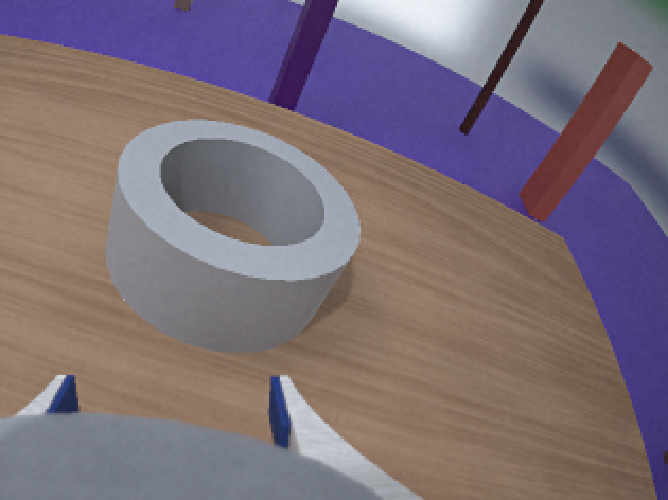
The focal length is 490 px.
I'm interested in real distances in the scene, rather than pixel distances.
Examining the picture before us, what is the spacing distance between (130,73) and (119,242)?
233 mm

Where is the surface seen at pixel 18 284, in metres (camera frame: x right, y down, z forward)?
(-0.133, 0.013, 0.175)

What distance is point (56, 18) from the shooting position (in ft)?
6.968

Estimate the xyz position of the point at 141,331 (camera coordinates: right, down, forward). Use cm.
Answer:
(-8.0, 3.4, 18.8)

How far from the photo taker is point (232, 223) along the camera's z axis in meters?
0.264

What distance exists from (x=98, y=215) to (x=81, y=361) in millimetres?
89

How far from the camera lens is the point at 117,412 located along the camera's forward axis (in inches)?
6.22

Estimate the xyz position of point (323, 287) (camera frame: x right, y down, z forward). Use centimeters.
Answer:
(-0.4, 1.5, 19.9)

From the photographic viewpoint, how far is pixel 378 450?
200mm

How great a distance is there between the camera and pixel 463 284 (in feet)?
1.068

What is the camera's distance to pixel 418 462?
0.205m

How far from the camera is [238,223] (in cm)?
26.7

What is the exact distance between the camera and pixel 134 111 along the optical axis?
12.26 inches

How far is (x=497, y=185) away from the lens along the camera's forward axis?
2.681 metres

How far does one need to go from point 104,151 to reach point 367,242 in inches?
6.75
